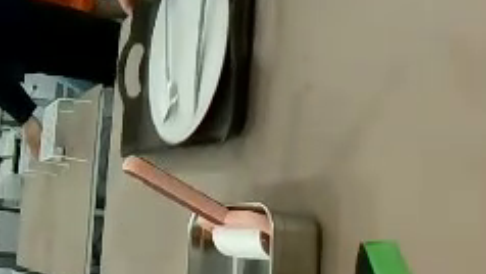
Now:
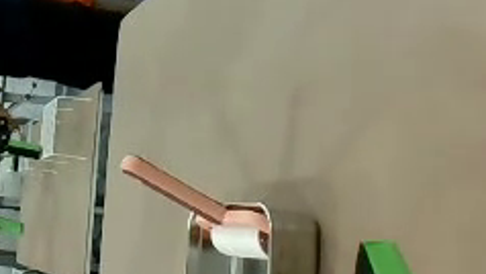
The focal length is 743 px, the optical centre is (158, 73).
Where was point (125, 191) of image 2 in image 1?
[126, 192]
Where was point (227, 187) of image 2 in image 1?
[228, 188]
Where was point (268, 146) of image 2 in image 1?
[269, 147]
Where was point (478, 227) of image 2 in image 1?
[479, 228]
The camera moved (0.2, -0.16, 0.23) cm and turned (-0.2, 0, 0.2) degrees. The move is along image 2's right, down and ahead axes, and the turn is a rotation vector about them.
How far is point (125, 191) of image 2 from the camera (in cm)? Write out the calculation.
In image 1: (126, 192)
Lens distortion: small
Without the rotation = (126, 192) rotated by (0.2, 0, -0.2) degrees = (126, 189)
Disparity in y = 189 - 191 = -2 px, too small to triangulate
Estimated depth ≈ 115.7 cm
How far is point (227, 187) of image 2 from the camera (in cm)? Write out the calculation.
In image 1: (228, 188)
Lens distortion: small
Without the rotation = (228, 188) rotated by (0.2, 0, -0.2) degrees = (228, 185)
Disparity in y = 185 - 187 = -2 px, too small to triangulate
Estimated depth ≈ 82.2 cm
